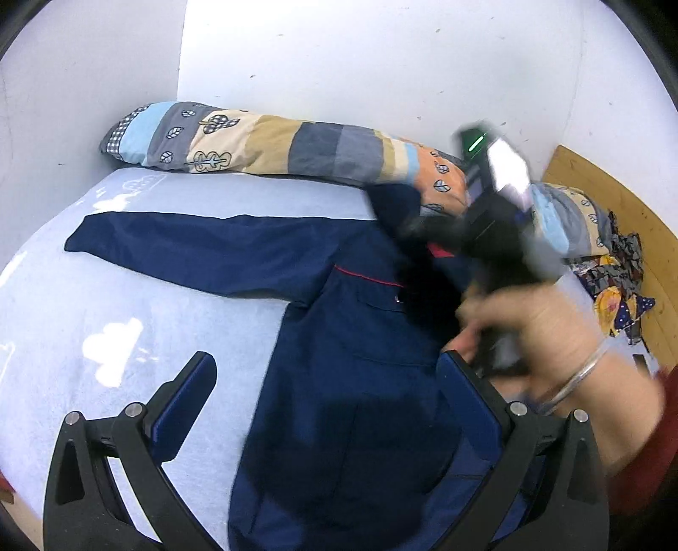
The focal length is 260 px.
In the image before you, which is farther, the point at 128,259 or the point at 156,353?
the point at 128,259

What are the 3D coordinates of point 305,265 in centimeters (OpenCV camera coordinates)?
(-2.8, -1.6, 34.5)

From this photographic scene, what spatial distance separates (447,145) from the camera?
96.6 centimetres

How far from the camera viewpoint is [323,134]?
556 millimetres

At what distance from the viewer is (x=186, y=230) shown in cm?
37.6

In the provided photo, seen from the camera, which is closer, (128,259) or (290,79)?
(128,259)

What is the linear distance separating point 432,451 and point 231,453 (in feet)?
0.588

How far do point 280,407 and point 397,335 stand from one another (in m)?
0.158

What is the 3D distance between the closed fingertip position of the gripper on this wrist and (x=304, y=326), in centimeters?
14.6

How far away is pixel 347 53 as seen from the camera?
0.723 m

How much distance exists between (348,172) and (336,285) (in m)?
0.352

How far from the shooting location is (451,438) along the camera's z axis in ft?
0.652

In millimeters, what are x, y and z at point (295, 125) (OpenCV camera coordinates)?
(-76, -377, 565)

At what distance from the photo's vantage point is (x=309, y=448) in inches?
7.14

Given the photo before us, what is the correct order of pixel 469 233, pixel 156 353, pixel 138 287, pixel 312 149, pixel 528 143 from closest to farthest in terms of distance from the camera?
1. pixel 469 233
2. pixel 156 353
3. pixel 138 287
4. pixel 312 149
5. pixel 528 143

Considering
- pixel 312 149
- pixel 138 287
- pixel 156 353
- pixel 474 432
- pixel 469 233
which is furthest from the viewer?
pixel 312 149

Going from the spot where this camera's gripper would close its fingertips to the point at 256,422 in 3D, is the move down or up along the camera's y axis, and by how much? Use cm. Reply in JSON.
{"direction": "down", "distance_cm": 8.3}

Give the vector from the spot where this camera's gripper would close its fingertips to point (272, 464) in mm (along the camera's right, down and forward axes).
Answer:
(-42, 110, 32)

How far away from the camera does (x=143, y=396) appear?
0.189m

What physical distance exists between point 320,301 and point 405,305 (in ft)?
0.378

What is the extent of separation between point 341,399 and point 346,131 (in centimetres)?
60.5

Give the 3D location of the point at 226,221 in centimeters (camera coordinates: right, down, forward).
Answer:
(-17.1, -9.7, 41.8)

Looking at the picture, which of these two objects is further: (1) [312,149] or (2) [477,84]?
(2) [477,84]

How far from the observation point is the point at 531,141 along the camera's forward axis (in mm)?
869

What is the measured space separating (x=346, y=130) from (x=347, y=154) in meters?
0.103

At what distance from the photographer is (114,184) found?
489mm

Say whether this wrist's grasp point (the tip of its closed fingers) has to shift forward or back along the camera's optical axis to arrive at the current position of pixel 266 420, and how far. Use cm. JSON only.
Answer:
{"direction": "forward", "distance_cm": 5.9}
